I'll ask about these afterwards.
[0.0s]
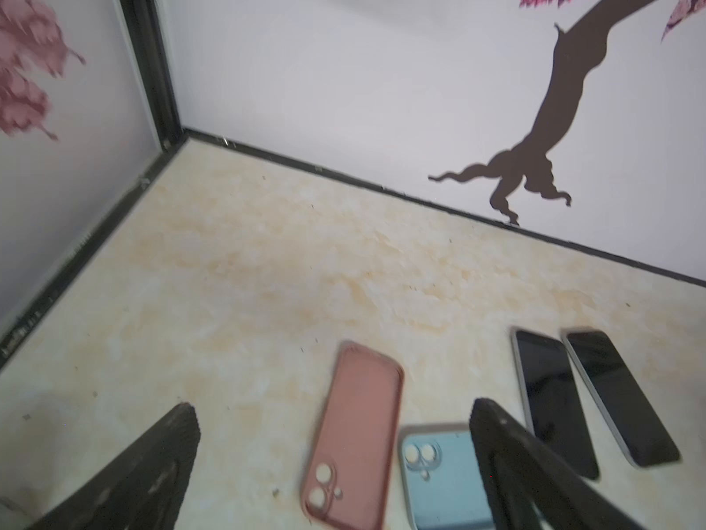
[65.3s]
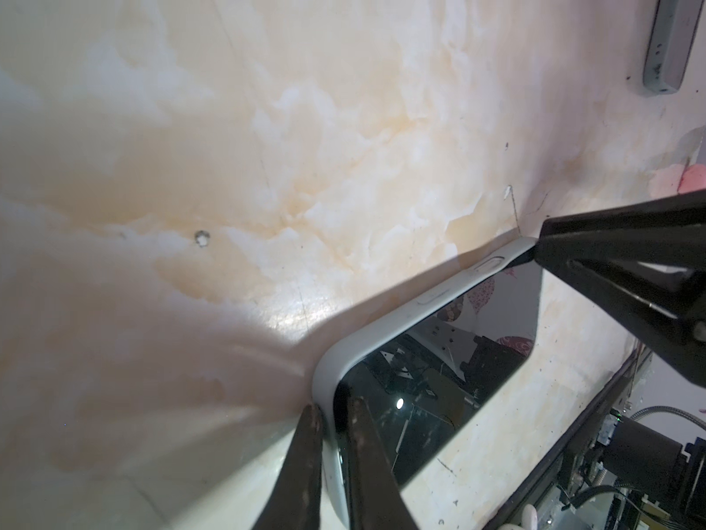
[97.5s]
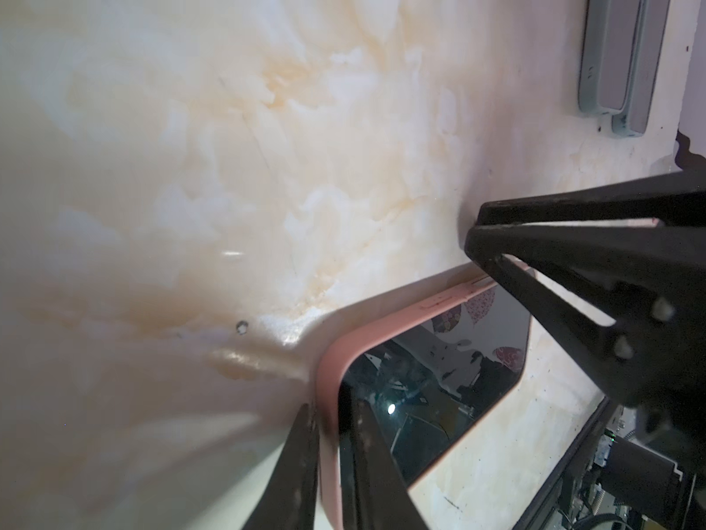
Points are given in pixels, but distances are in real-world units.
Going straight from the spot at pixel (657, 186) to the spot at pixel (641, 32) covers 23 cm.
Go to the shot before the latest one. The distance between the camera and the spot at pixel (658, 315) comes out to 14 cm.
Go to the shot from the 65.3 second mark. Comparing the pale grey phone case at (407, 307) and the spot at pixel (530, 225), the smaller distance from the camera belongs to the pale grey phone case at (407, 307).
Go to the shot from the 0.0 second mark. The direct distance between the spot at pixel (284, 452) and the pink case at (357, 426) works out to 7 cm.
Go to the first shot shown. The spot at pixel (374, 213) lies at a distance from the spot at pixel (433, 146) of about 14 cm.
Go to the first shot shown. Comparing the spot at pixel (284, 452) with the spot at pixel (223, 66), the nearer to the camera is the spot at pixel (284, 452).
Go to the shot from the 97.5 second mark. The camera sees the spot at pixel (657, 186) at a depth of 11 cm.
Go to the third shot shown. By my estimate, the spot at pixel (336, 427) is 9 cm from the camera.
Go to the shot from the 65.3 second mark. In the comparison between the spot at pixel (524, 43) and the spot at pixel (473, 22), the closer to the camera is the spot at pixel (473, 22).
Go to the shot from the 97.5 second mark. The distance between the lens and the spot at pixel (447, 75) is 12 cm.
